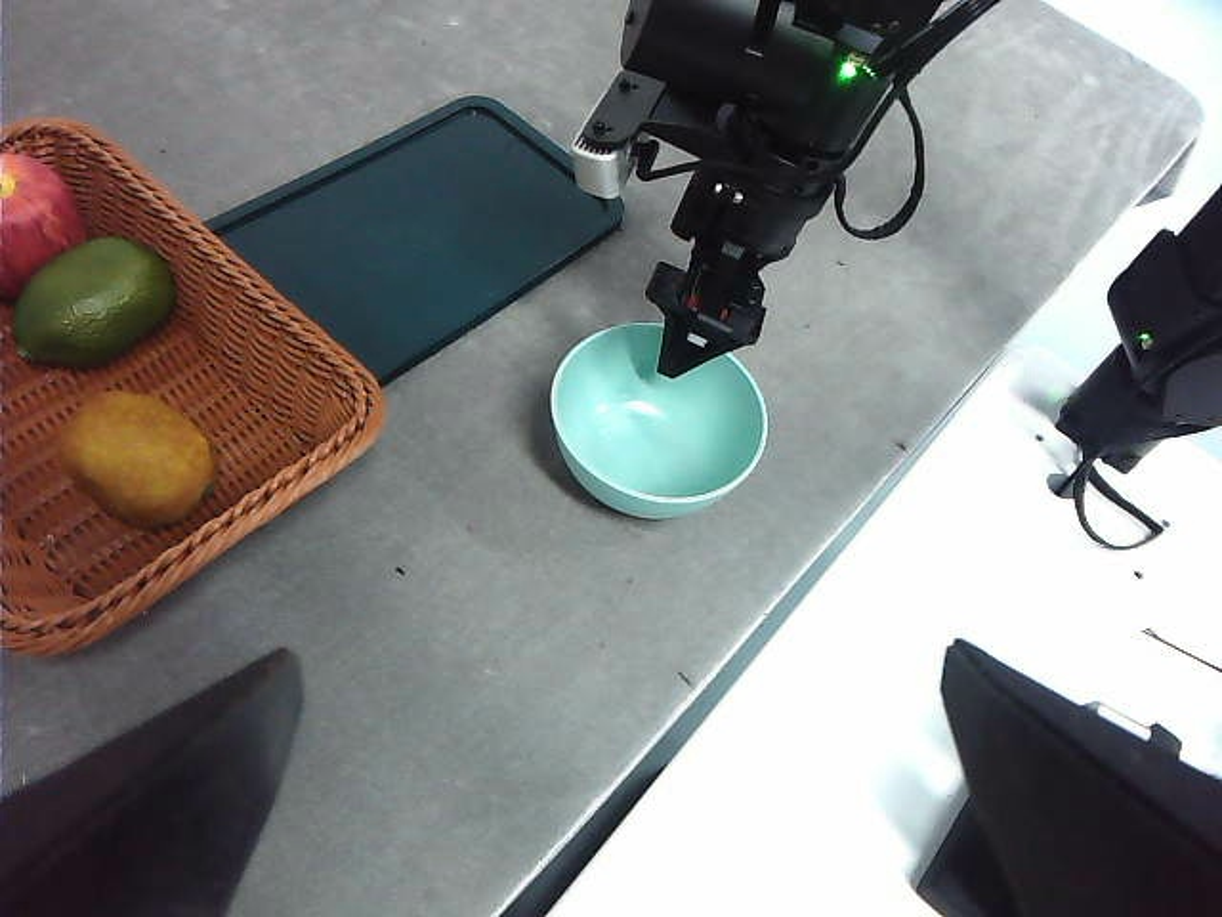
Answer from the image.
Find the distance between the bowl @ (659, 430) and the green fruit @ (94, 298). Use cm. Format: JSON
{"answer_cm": 30.6}
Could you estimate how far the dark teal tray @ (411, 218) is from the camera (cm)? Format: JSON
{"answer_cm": 58.1}
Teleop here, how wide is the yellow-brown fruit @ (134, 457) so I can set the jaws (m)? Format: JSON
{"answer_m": 0.069}
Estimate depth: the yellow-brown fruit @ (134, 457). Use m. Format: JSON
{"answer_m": 0.401}
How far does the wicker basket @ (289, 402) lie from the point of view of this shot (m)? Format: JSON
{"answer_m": 0.462}
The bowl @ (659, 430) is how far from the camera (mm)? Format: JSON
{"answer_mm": 518}
